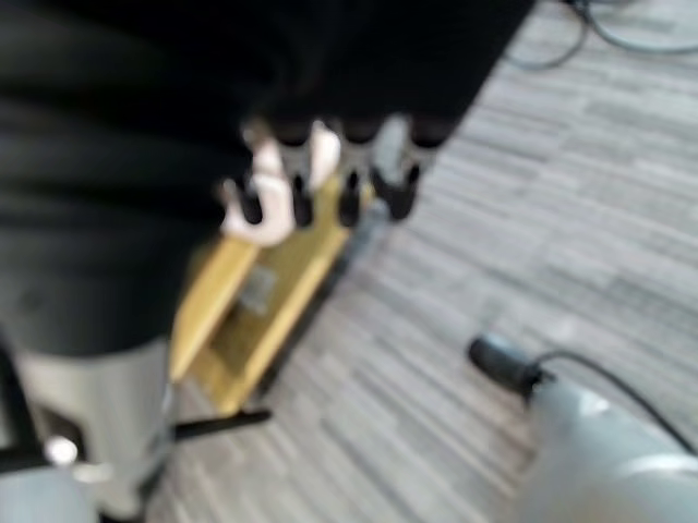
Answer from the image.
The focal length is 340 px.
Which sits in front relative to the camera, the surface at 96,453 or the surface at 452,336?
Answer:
The surface at 96,453.
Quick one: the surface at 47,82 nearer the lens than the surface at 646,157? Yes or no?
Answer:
Yes.
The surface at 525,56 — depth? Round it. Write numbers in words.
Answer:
Eighty-one centimetres.
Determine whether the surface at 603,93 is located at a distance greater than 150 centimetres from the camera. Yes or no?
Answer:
No.
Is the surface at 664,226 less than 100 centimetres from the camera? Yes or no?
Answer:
Yes.
